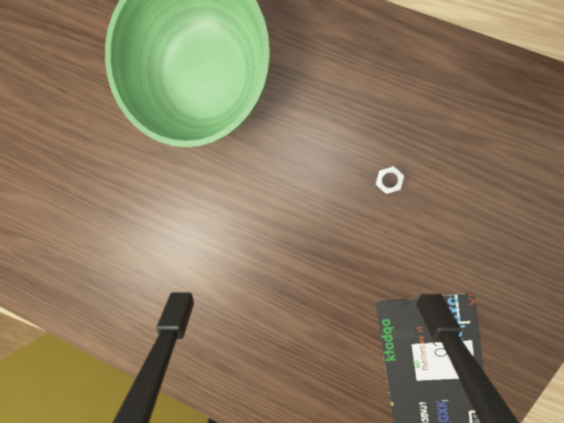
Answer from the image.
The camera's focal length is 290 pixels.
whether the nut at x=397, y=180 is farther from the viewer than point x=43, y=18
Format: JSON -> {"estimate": false}
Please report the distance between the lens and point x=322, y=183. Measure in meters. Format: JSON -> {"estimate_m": 0.167}
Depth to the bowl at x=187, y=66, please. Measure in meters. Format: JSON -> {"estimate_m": 0.167}
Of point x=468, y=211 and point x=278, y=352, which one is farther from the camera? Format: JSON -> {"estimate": "point x=278, y=352"}
